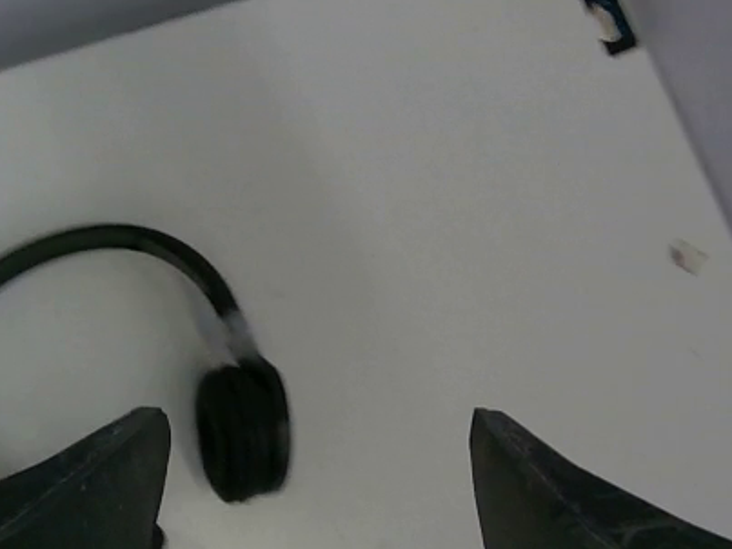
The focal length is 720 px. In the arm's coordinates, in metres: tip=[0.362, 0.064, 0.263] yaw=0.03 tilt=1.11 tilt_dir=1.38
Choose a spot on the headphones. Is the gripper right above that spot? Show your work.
Headphones: at (240, 400)
Spot straight below the gripper: (148, 452)
Error right in the picture: about 0.032 m
Error up in the picture: about 0.022 m
Picture right, in the arm's axes = (cos(yaw), sin(yaw)) = (cos(0.03), sin(0.03)) = (1.000, 0.030)
Picture up, in the arm's axes = (-sin(yaw), cos(yaw)) = (-0.030, 1.000)
Move = error right * picture right + error up * picture up = 0.032 * (1.000, 0.030) + 0.022 * (-0.030, 1.000) = (0.031, 0.023) m
Target = tip + move = (0.362, 0.064) + (0.031, 0.023) = (0.393, 0.087) m
Length of the move = sqrt(0.031^2 + 0.023^2) = 0.039 m
Lined up (within 0.02 m)? 0.039 >= 0.02, so no
